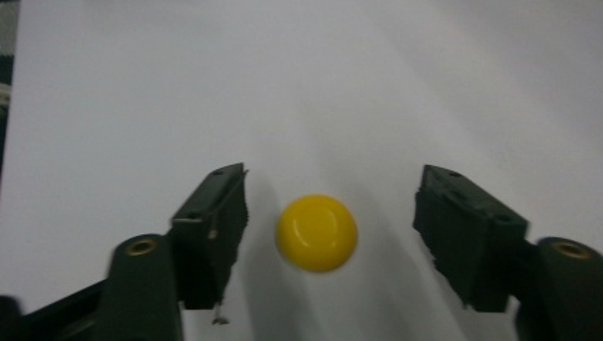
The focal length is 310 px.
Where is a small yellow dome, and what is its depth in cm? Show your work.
Location: (317, 232)
Edges: (276, 233), (356, 233)
Size in the image = 356 - 276 = 80 px
True size ≈ 2.9 cm
Distance from the camera = focal length · true size / size in the image = 310 · 2.9 / 80 = 11.2 cm
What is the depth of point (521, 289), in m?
0.064
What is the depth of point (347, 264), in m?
0.110
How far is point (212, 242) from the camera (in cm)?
6.8
